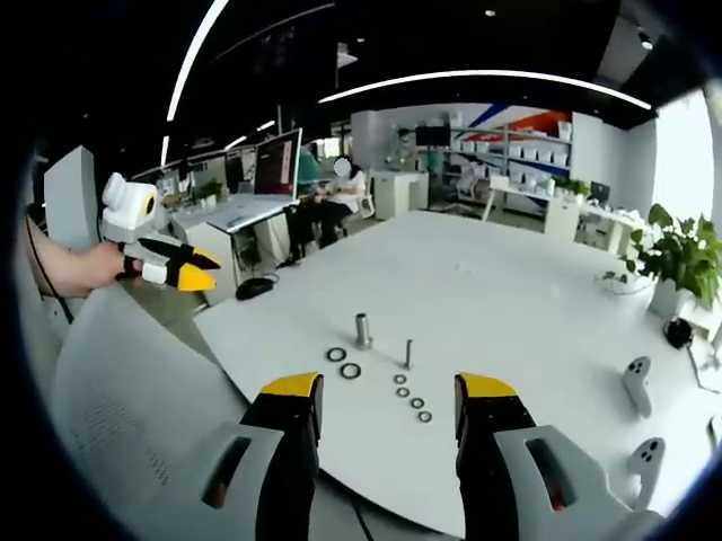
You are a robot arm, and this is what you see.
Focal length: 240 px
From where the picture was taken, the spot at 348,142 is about 5.63 m away.
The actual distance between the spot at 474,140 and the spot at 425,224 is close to 4.85 m.
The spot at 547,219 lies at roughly 2.23 m from the camera.
